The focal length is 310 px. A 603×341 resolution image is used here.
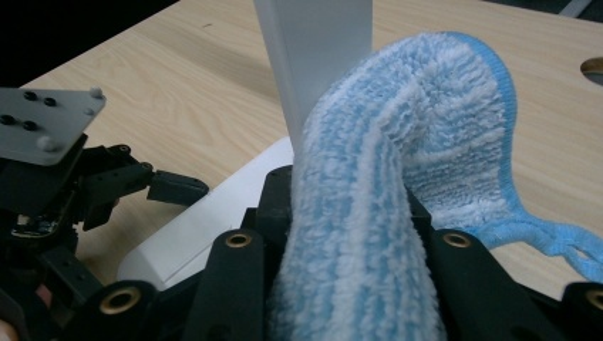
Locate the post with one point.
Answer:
[313,49]

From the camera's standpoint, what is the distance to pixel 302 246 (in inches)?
2.60

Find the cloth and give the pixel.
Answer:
(397, 164)

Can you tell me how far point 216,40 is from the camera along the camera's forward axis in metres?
0.405

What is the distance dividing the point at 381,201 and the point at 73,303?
6.06 inches

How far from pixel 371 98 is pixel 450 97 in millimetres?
25

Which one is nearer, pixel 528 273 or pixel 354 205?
pixel 354 205

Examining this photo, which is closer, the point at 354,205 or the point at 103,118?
the point at 354,205

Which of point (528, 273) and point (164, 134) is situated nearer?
point (528, 273)

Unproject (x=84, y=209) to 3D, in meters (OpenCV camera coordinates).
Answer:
(-0.130, 0.024, 0.184)

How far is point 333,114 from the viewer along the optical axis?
3.44 inches

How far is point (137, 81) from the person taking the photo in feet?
1.213

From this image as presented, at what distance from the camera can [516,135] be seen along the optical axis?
0.825 feet

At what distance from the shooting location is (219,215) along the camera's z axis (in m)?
0.225

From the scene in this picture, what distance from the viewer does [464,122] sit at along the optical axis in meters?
0.095

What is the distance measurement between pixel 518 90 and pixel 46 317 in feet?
1.220

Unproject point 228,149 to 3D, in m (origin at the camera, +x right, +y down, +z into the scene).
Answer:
(-0.066, -0.018, 0.281)

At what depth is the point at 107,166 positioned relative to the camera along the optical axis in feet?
0.684

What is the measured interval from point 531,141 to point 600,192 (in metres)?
0.056
